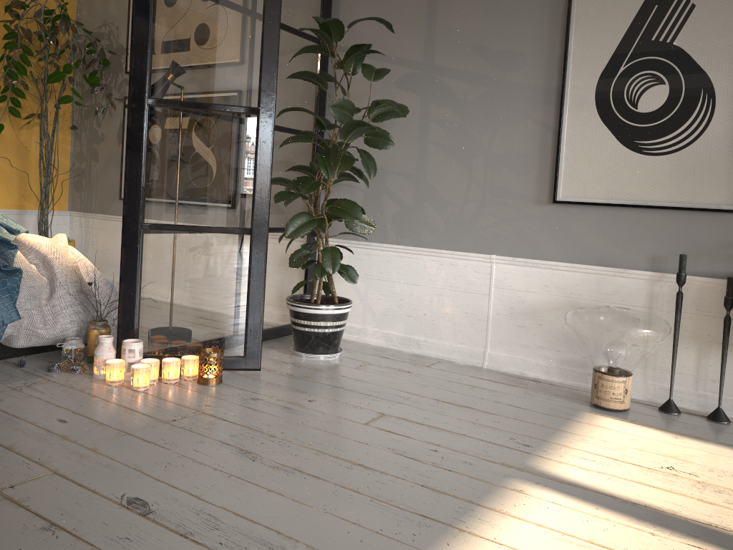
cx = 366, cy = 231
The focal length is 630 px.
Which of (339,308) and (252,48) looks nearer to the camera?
(252,48)

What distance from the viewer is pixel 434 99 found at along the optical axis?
11.6 ft

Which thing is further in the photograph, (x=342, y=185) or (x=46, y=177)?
(x=46, y=177)

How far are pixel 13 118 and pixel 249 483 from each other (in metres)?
4.28

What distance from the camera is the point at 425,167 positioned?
3562 millimetres

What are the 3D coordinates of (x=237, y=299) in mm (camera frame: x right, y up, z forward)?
(-599, -315, 2935)

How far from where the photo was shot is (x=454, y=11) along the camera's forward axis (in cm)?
346

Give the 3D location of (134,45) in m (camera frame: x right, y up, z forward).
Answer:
(-1.01, 0.81, 2.77)

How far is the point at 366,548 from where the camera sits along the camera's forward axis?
1.52m

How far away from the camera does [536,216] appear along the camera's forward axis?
322 centimetres

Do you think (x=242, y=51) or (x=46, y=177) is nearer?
(x=242, y=51)

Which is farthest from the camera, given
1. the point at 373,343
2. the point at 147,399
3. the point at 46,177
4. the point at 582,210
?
the point at 46,177

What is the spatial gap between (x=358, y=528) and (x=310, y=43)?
2.89 metres

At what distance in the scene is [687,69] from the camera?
2821 mm

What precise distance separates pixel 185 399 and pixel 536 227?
73.3 inches

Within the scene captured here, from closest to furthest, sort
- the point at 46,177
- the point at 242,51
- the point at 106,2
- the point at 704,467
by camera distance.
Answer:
the point at 704,467 < the point at 242,51 < the point at 46,177 < the point at 106,2

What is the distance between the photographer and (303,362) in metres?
3.20

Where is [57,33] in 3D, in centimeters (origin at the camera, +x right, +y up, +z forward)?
(-245, 157, 502)

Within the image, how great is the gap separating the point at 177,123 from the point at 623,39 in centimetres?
209

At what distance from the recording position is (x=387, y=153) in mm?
3697

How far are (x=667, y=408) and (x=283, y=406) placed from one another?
165 cm

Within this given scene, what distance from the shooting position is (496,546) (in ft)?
5.15

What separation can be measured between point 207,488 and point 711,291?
2.26m
